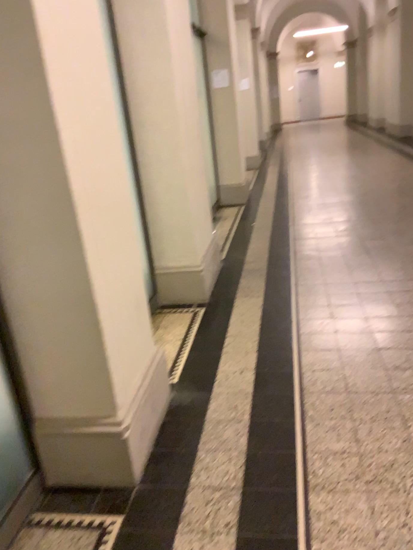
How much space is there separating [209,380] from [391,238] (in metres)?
2.81

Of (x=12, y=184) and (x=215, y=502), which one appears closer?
(x=12, y=184)

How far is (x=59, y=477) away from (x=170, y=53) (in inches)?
102

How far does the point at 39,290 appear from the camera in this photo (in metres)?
1.63

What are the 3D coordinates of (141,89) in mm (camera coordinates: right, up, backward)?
(-416, 1183, -3050)

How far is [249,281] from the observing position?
3.87 metres

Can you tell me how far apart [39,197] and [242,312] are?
201 centimetres

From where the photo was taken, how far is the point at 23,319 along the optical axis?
1678 millimetres

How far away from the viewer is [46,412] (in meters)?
1.80

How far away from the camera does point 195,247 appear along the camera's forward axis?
3.65 meters

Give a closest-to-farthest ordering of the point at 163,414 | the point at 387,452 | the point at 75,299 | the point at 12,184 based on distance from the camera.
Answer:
the point at 12,184, the point at 75,299, the point at 387,452, the point at 163,414

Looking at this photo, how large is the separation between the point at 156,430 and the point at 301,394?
71cm

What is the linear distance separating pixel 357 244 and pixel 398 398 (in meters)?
2.44

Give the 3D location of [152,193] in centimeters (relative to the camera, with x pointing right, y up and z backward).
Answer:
(-37, 55, -325)

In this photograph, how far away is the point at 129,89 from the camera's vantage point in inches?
119

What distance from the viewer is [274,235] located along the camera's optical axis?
4.96 metres

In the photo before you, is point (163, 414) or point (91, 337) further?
point (163, 414)

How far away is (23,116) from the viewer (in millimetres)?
1435

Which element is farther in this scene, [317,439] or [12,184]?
[317,439]

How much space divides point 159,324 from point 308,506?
5.77 ft

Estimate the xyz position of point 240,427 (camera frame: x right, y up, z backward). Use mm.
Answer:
(150, -675, -2137)

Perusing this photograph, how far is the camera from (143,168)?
3.21m

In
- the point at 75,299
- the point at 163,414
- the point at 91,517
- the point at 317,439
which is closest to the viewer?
the point at 75,299
